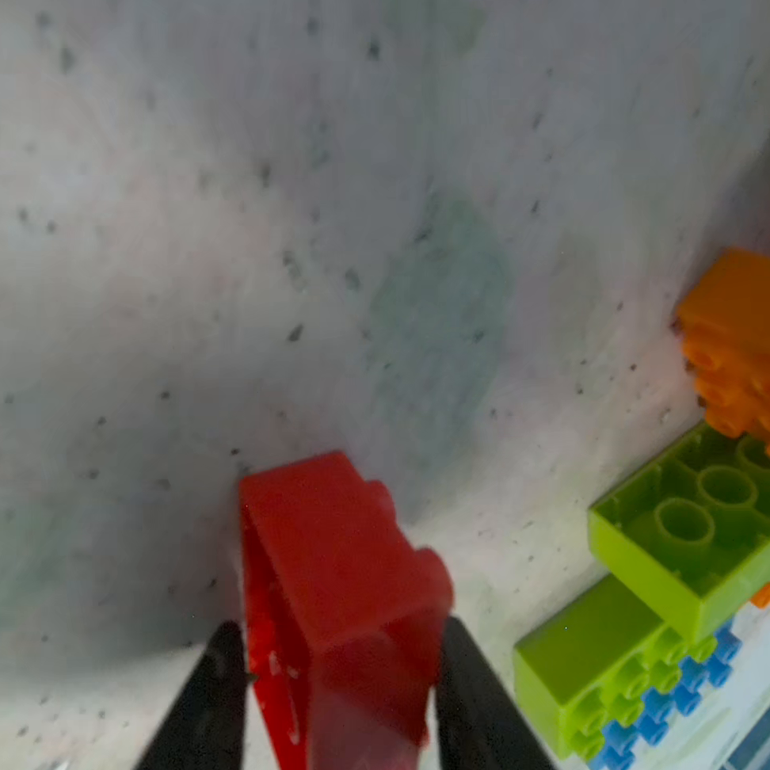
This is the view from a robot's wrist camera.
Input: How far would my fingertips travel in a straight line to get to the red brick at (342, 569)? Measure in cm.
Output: 2.9 cm in a straight line.
